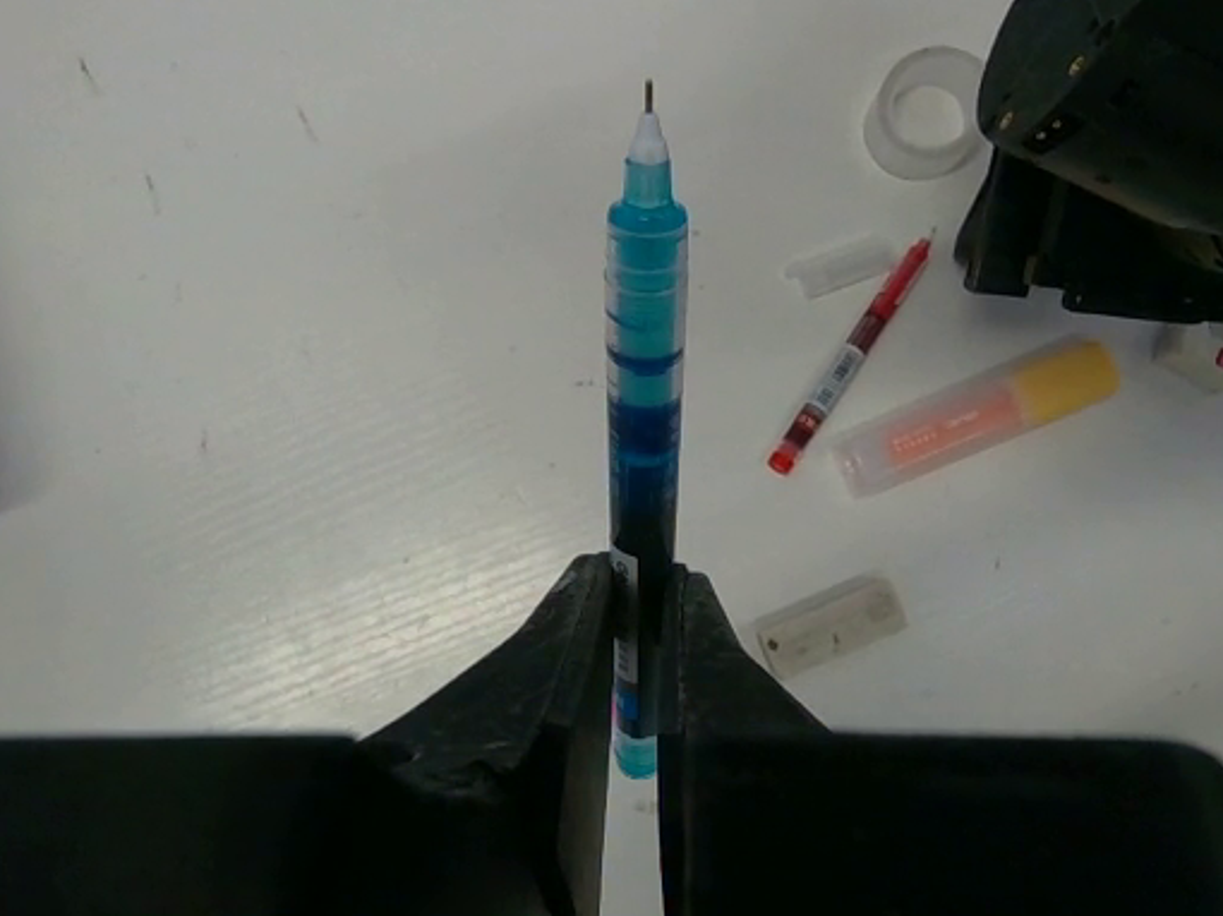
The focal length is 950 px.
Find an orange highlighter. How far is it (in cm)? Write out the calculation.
Location: (1049, 387)
Edges: (841, 471), (1112, 359)
Apparent span = √((1112 - 841)² + (471 - 359)²) = 293 px
Real span ≈ 11.8 cm
Distance from the camera = focal length × real span / apparent span = 950 × 11.8 / 293 = 38.3 cm
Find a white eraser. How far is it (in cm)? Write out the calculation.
Location: (857, 615)
Edges: (818, 596), (843, 656)
Apparent span = √((843 - 818)² + (656 - 596)²) = 65 px
Real span ≈ 2.4 cm
Distance from the camera = focal length × real span / apparent span = 950 × 2.4 / 65 = 35.1 cm
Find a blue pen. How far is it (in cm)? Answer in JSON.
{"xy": [643, 269], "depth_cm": 10.3}
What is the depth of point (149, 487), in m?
0.344
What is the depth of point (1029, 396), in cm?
36.7
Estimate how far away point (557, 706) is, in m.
0.088
